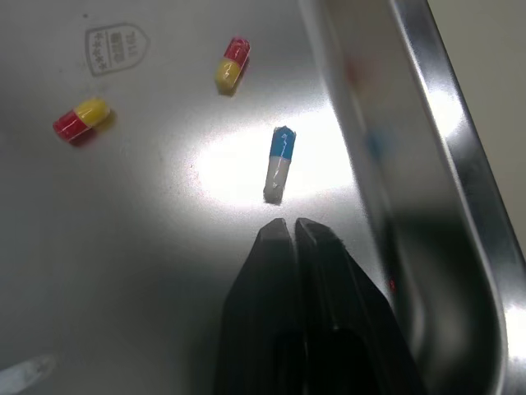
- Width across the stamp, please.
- Around 2.5 centimetres
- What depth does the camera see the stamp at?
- Around 12.2 centimetres
